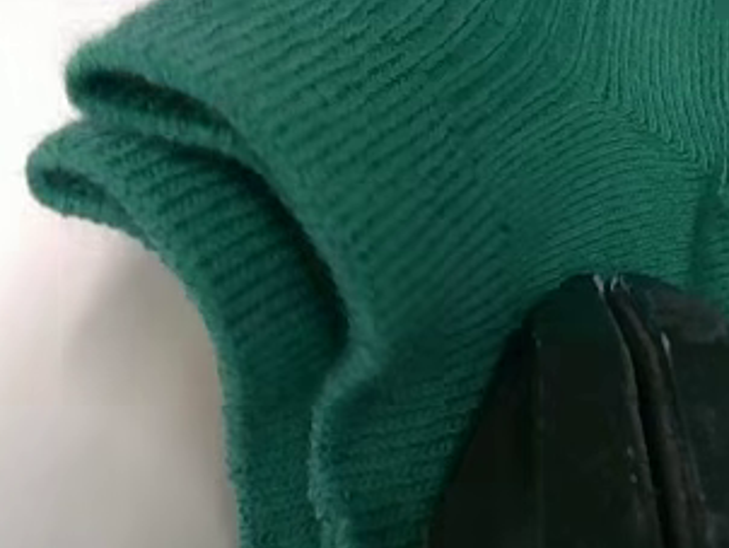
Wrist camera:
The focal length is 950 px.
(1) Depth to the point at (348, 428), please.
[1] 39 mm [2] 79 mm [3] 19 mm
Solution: 2
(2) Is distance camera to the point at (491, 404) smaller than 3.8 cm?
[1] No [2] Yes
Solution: 1
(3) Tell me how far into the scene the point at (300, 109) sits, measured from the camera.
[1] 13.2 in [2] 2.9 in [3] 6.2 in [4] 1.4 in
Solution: 2
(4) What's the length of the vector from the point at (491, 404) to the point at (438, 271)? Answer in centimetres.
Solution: 1.2 cm
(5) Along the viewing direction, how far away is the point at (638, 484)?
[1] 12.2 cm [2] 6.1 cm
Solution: 2
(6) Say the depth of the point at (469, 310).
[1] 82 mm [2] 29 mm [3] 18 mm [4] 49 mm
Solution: 1
